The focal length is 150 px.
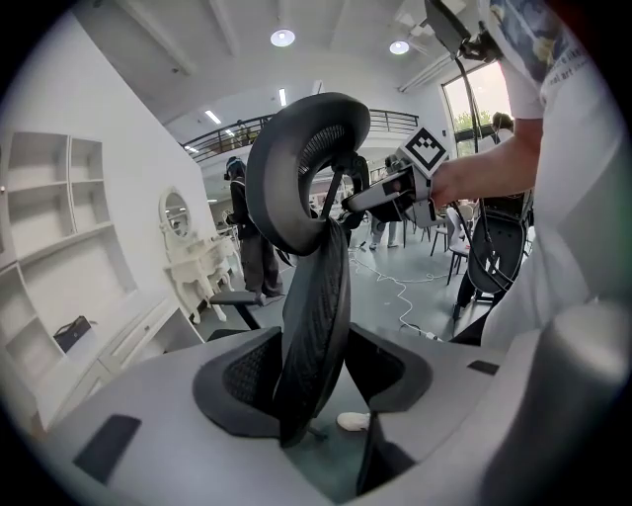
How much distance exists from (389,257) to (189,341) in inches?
103.73

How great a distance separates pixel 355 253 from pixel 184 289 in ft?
8.348

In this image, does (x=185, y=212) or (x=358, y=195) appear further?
(x=185, y=212)

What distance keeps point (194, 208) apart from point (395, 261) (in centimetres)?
304.0

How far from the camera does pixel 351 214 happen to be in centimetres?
26.3

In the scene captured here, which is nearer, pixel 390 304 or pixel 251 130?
pixel 390 304

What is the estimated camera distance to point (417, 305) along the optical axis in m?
1.190

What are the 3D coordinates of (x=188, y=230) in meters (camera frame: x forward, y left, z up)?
(1.619, 1.661, 0.279)

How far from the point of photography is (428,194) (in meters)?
0.191

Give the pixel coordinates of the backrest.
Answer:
(316, 327)

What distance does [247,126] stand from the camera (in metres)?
3.524

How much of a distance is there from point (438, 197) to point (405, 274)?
5.901 feet

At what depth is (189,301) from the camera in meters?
1.348

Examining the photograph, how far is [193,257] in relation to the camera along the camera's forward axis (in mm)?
1267

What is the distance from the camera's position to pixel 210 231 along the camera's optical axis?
2129 mm

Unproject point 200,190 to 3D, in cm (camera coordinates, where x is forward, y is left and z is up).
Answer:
(201.4, 186.3, 102.1)

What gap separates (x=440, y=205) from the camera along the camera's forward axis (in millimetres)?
210

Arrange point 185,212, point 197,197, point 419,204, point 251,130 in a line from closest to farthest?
1. point 419,204
2. point 185,212
3. point 197,197
4. point 251,130
